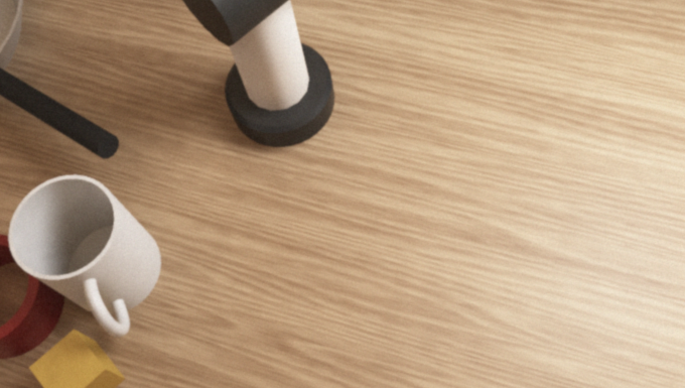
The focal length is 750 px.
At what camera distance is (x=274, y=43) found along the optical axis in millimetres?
568

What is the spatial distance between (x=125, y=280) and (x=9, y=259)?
13.3 centimetres

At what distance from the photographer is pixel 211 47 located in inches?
28.59

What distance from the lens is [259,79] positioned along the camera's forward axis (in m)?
0.606

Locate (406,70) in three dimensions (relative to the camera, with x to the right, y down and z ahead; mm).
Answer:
(60, -115, 697)

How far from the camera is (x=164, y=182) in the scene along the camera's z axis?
2.205 ft

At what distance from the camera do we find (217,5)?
48.8 cm

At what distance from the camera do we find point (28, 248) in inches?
22.59

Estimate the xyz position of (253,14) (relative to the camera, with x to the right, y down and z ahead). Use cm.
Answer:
(-6.0, -12.2, 50.8)

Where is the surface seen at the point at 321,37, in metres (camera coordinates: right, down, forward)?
(-0.020, -0.150, 0.720)

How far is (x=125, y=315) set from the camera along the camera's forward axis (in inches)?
23.45

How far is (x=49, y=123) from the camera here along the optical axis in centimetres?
63.9

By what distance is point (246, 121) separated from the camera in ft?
2.135
